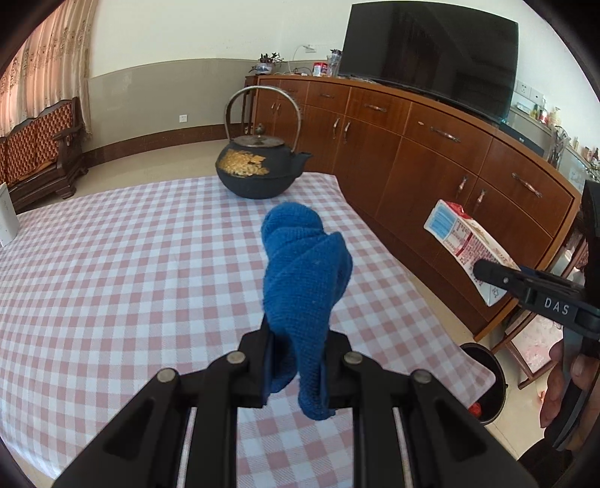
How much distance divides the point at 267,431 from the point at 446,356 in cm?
19.6

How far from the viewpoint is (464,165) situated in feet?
2.08

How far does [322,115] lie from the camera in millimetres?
1177

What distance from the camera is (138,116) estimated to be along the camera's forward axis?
1.60 metres

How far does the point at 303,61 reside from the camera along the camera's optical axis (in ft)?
5.10

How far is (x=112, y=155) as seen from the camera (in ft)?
5.51

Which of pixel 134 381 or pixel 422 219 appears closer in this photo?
pixel 134 381

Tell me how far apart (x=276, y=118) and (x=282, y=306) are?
185.9 centimetres

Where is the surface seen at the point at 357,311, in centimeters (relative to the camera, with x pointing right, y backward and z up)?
(6.8, -23.3, -5.8)

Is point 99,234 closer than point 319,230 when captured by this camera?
No

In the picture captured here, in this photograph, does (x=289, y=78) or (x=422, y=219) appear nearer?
(x=422, y=219)

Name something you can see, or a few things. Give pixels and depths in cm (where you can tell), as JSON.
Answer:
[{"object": "dark trash bin", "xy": [498, 395]}, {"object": "blue cloth", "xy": [306, 270], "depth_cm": 8.9}, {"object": "checked tablecloth", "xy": [131, 270], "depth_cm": 23.0}, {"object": "black cast-iron teapot", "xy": [259, 169], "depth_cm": 32.4}]

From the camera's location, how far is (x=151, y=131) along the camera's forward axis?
5.881ft

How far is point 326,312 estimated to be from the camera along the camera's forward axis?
0.08m

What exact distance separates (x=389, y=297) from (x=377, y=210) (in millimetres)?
922

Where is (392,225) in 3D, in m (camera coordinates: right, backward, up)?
(0.477, -1.026, 0.145)

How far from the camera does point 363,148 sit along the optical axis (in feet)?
3.35

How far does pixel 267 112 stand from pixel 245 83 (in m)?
0.74
